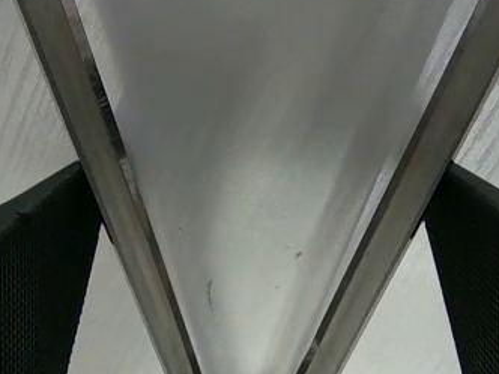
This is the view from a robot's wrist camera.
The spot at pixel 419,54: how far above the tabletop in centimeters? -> The spot at pixel 419,54 is 0.0 cm above the tabletop.
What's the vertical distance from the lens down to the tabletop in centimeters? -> The lens's height over the tabletop is 13.1 cm.
